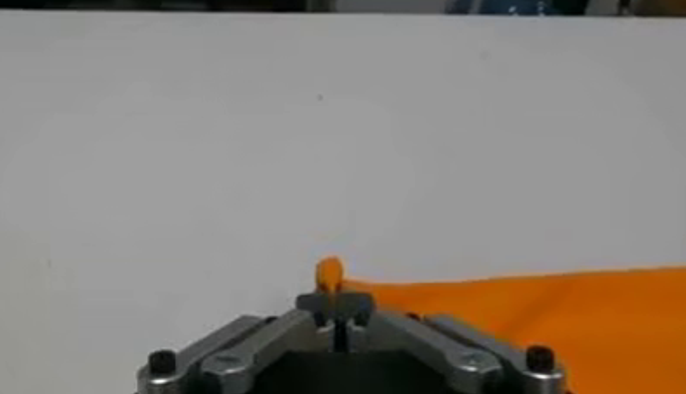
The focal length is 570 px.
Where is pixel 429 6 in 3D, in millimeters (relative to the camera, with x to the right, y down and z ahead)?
(222, -493, 1474)

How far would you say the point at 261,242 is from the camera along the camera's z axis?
0.863 feet

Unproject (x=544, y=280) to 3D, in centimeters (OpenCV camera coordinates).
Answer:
(8.7, 3.6, 25.9)

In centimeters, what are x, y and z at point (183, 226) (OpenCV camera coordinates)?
(-7.5, 1.4, 26.5)

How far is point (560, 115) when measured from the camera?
1.218ft

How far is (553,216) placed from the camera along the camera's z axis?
29.7 centimetres

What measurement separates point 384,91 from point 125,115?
16.3 centimetres

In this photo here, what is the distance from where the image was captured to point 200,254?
25.4cm

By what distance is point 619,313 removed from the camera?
25.2cm

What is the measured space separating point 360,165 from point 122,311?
0.144 meters

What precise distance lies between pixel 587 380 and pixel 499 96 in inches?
8.13

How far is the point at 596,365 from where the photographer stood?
231mm

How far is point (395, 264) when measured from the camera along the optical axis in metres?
0.262

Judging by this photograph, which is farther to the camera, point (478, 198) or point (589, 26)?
point (589, 26)

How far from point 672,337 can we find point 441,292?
0.308 ft

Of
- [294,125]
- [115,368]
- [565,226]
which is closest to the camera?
[115,368]

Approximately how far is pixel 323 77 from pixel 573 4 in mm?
1478

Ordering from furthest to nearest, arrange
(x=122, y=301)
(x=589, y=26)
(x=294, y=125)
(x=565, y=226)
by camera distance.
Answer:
(x=589, y=26) > (x=294, y=125) > (x=565, y=226) > (x=122, y=301)

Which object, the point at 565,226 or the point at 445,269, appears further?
the point at 565,226

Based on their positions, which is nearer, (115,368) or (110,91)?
(115,368)

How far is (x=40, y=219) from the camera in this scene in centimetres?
25.9

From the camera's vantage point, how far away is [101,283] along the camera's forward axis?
23.6cm

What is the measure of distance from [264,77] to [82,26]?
15.1 centimetres
